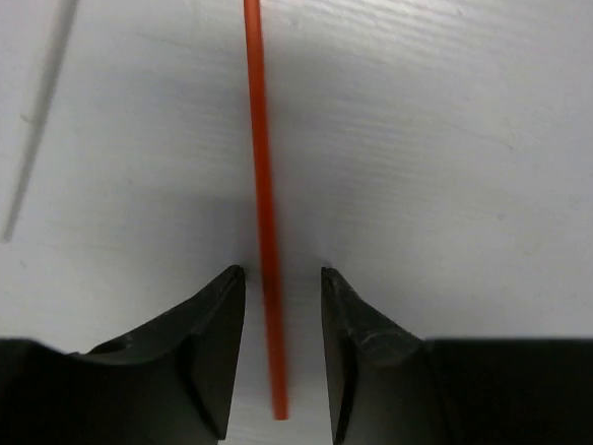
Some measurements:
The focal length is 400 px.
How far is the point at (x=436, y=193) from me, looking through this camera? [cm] 13.6 centimetres.
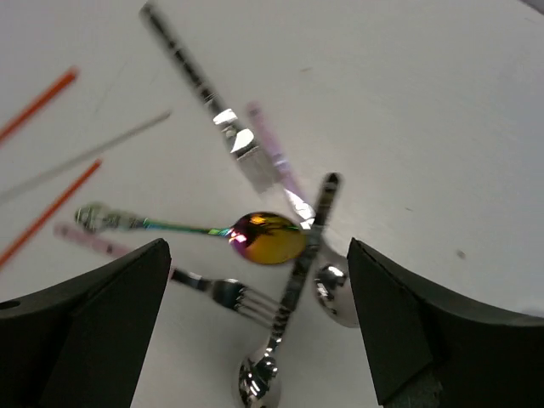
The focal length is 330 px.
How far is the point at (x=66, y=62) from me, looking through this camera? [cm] 29.7 centimetres.
